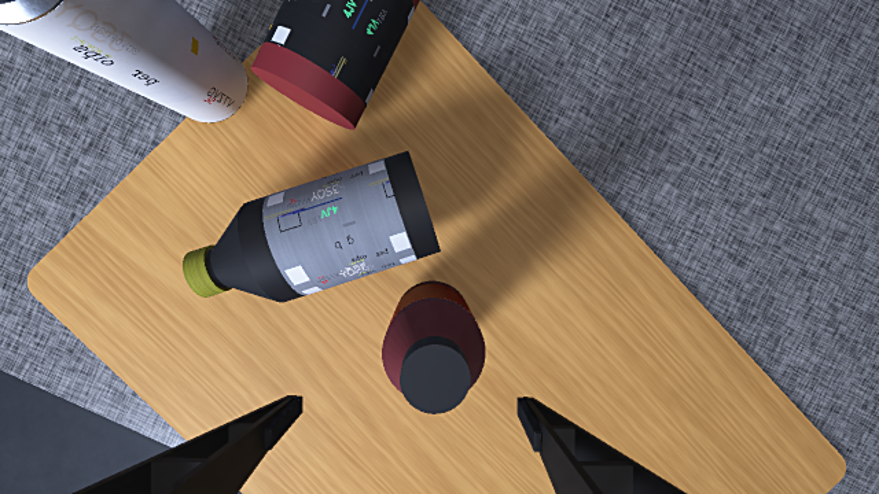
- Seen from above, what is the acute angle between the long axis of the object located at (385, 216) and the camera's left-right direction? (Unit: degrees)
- around 18°
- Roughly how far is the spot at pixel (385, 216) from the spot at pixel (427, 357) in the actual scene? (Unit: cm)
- around 8 cm
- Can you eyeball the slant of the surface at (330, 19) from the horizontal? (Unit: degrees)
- around 11°
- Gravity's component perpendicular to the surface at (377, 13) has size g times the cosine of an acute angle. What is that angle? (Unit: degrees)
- around 45°
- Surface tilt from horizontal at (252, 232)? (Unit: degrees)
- around 20°
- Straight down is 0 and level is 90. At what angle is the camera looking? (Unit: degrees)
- around 3°
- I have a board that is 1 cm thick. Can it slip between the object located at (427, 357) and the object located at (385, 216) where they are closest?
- yes
